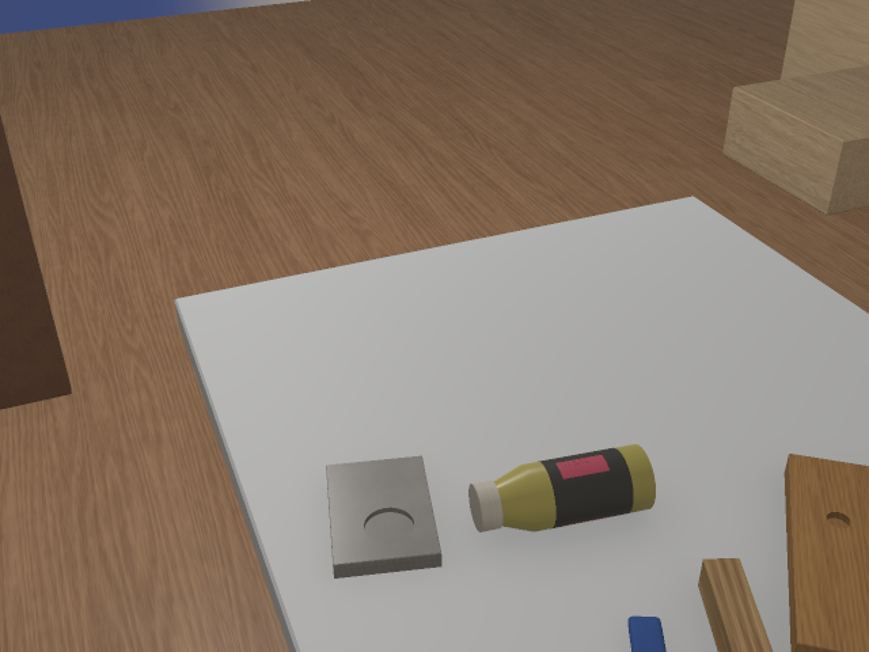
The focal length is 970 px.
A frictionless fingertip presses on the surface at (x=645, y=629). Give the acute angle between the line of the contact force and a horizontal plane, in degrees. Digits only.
90
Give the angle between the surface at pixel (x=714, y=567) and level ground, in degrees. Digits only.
1
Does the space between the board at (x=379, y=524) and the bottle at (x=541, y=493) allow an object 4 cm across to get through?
No
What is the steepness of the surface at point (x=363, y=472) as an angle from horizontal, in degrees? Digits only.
0
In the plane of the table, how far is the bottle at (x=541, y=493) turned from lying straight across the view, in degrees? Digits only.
15
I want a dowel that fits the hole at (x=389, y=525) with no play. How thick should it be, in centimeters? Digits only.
3
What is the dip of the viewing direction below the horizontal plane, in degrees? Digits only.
33
